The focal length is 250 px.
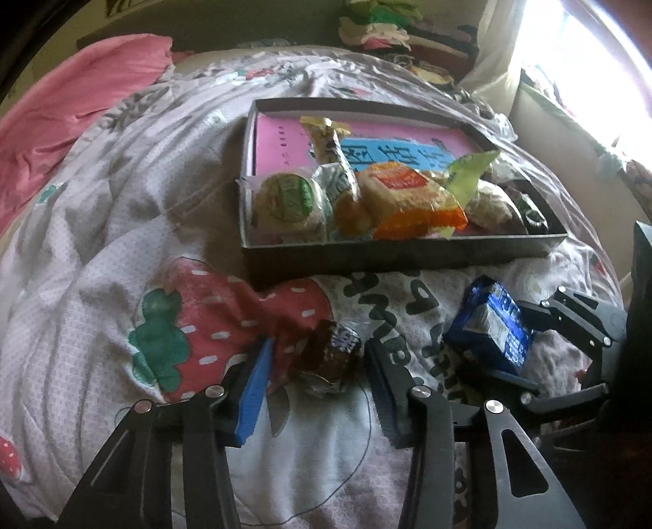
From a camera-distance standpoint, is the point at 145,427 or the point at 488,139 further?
the point at 488,139

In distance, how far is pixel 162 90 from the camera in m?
0.289

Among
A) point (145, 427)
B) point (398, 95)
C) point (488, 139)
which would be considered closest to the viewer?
point (145, 427)

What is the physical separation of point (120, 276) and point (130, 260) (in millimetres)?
15

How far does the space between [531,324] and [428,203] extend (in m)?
0.123

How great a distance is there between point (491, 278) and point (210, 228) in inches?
8.04

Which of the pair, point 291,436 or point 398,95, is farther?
point 398,95

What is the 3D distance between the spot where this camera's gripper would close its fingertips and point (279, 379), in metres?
0.030

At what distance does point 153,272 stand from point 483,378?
0.210 metres

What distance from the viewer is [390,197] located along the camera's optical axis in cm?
12.3

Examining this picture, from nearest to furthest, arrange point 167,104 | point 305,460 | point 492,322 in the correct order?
point 305,460
point 492,322
point 167,104

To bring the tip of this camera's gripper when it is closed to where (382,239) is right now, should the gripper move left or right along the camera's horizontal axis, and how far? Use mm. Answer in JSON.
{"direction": "right", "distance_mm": 30}

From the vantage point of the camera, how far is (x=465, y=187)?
125mm

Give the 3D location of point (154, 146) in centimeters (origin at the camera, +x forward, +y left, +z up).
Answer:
(18.4, 16.6, 13.2)

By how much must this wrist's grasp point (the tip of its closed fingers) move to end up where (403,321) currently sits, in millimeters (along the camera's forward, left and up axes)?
(4, -46, 11)

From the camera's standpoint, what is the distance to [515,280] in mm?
165

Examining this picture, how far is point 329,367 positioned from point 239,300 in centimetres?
5.1

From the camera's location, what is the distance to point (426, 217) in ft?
0.363

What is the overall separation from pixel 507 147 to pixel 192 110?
522 millimetres

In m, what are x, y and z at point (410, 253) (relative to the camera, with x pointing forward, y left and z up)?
(0.133, -0.050, 0.014)

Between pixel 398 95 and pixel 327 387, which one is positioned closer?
pixel 327 387

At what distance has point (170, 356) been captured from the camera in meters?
0.102

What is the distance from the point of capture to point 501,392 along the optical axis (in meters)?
0.106

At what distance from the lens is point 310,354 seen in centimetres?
10.8

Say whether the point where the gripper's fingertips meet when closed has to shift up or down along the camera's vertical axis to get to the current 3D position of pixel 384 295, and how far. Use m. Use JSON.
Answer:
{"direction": "up", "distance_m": 0.025}

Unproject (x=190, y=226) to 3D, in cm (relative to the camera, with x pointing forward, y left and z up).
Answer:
(15.4, 9.0, 3.6)

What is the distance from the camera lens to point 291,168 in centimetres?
19.7
